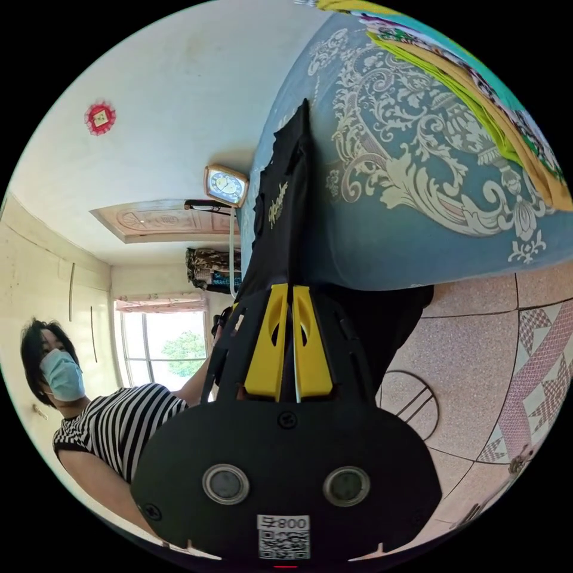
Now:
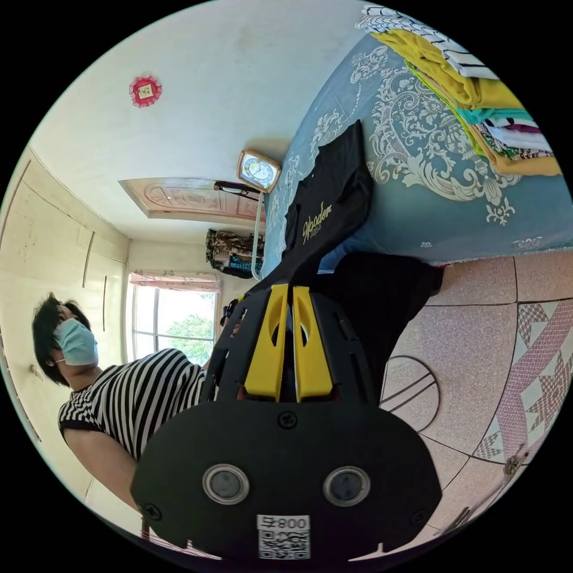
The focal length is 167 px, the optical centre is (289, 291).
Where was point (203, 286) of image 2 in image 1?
[189, 306]
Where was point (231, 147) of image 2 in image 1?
[195, 164]
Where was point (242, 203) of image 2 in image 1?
[216, 219]
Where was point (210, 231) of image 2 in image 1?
[189, 250]
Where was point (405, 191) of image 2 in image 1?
[385, 216]
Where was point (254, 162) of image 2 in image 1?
[220, 176]
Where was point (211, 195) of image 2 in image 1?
[184, 214]
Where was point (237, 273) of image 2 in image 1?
[221, 289]
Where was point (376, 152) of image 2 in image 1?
[342, 155]
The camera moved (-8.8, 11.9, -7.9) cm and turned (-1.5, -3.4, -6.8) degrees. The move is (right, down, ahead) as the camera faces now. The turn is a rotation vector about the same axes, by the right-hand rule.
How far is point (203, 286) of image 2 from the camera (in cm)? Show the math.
Same point in image 1: (189, 306)
Lens distortion: too large to triangulate
Depth by eye ≈ 386.0 cm
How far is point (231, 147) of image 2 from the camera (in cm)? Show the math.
Same point in image 1: (195, 164)
Lens distortion: too large to triangulate
Depth by eye ≈ 121.3 cm
